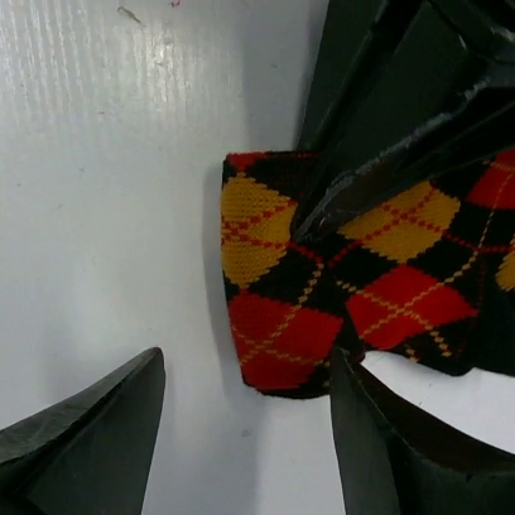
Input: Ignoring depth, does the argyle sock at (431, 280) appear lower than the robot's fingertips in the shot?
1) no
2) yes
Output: 1
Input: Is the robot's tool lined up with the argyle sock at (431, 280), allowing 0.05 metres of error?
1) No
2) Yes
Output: 1
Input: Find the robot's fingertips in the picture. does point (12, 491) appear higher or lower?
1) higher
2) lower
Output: 2
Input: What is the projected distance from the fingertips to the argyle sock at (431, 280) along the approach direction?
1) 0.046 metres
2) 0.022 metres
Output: 1
